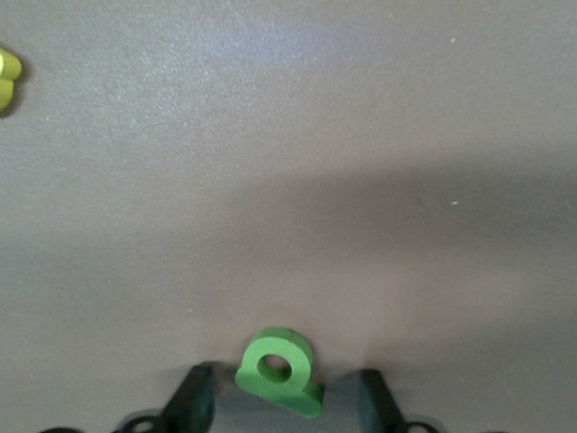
Is the separation between the surface at [214, 177] and the camera under 8 centimeters? Return a boolean.

false

camera to the surface at [31, 98] distance pls
I need it in cm.

14.7 centimeters

How far back from the lens is the surface at [91, 22]? I need it in cm.

13.9 centimeters

The surface at [528, 424] vs the surface at [39, 400]: is the first one nearer the camera? Return a boolean.

true

30 centimeters: is the surface at [243, 172] farther than that from the camera? Return a boolean.

false

